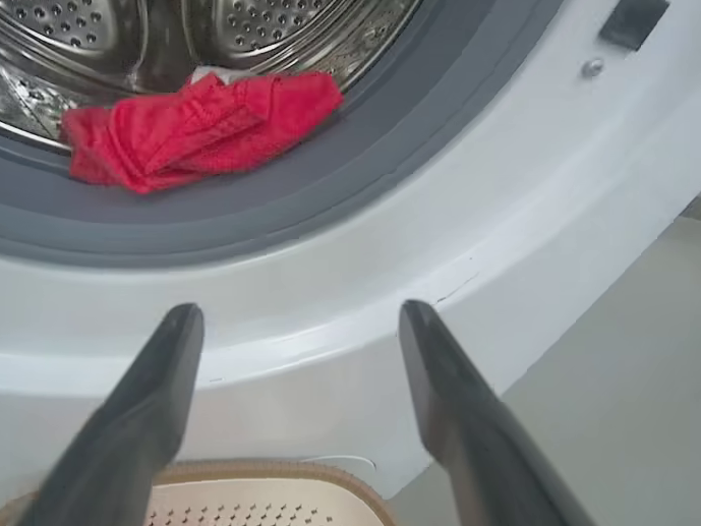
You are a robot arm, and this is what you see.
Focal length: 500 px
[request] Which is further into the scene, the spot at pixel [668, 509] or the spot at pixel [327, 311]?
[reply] The spot at pixel [668, 509]
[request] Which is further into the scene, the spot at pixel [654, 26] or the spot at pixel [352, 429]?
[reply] The spot at pixel [352, 429]
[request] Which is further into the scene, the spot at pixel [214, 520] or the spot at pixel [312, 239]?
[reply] The spot at pixel [214, 520]
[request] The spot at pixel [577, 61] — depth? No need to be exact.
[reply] About 224 mm
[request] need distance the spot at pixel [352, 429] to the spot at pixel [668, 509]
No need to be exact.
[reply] About 580 mm
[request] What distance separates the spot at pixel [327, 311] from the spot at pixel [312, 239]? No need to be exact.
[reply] About 55 mm
